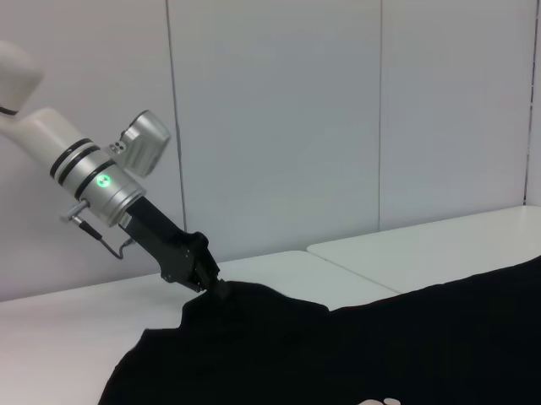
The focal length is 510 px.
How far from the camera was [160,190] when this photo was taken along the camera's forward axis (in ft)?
2.593

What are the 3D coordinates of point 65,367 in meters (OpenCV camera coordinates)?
(-0.212, 0.165, 0.520)

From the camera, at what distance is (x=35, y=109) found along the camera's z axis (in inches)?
27.05

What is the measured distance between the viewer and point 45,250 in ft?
2.403

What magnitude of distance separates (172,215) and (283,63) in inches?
11.96

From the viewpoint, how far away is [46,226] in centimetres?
72.7

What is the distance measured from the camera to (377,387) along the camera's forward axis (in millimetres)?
456

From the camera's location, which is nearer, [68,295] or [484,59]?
[68,295]

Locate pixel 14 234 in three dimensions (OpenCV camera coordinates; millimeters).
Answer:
(-359, 43, 710)

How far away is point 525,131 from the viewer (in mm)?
1125

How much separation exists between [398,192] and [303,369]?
58.9 centimetres

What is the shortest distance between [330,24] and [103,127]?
406mm

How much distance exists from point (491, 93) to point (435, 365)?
74.0cm

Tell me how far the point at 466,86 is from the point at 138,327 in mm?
778

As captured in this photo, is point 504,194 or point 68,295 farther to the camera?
point 504,194

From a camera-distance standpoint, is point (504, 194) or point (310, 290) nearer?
point (310, 290)

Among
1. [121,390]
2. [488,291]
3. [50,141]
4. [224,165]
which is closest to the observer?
[121,390]

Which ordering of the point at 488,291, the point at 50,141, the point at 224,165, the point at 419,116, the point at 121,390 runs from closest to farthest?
the point at 121,390 → the point at 50,141 → the point at 488,291 → the point at 224,165 → the point at 419,116

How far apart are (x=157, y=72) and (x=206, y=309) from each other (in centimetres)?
35.7

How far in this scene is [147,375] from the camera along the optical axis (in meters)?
0.481

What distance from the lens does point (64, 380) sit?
1.624ft

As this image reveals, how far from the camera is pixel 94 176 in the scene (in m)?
0.557

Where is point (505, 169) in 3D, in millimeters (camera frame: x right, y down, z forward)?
(500, -75, 1125)
